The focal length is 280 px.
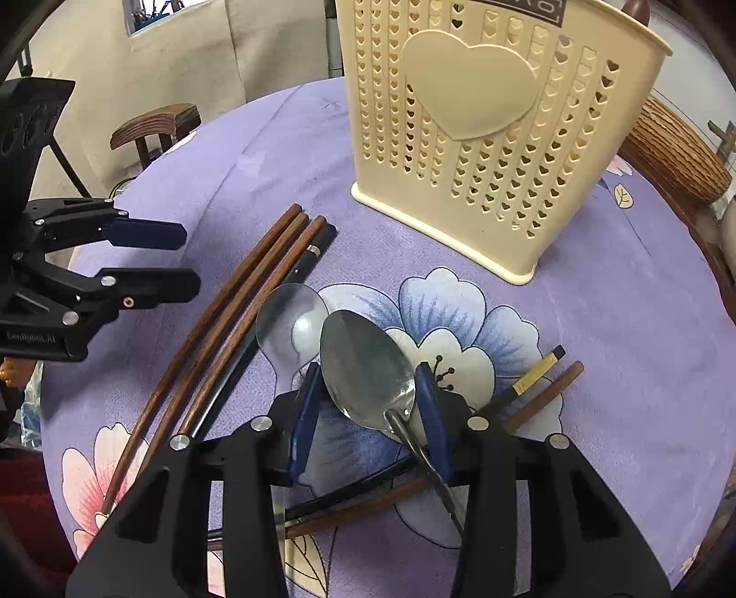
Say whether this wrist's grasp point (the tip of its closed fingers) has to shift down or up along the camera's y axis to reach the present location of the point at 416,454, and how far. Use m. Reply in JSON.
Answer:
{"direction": "down", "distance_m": 0.030}

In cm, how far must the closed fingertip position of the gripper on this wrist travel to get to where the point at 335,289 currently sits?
4.9

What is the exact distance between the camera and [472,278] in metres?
0.153

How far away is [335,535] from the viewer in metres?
0.089

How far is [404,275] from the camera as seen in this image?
0.154m

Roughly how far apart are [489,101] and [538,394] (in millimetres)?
134

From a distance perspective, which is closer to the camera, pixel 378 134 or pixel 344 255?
pixel 378 134

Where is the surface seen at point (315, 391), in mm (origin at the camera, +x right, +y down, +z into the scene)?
(-20, 36, 102)

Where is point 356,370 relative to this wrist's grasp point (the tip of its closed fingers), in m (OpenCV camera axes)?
(-0.006, -0.006, -0.013)

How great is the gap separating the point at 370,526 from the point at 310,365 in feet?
0.253

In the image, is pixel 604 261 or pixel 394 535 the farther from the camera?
pixel 604 261

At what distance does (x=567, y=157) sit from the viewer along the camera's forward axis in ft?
0.264

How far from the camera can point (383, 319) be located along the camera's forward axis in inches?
5.55

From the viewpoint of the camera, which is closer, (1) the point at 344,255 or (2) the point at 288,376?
(2) the point at 288,376

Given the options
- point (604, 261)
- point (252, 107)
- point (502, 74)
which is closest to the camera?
point (502, 74)

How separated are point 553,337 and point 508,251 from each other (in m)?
0.055

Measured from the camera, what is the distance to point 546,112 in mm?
72

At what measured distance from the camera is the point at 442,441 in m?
0.070

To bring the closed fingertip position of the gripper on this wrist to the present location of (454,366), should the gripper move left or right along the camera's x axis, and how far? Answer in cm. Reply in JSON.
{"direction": "right", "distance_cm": 4.1}

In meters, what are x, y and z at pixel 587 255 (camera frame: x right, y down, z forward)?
(0.164, -0.031, 0.162)

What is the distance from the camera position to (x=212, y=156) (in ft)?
0.743

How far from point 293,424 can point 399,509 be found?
0.066m

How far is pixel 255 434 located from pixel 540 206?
14.2cm

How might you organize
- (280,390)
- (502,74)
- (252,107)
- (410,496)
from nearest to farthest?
(502,74), (410,496), (280,390), (252,107)

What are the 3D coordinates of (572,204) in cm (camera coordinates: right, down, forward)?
(8.9, -4.1, 9.5)

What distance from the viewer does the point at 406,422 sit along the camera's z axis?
11.3cm

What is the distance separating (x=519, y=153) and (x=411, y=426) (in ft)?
0.412
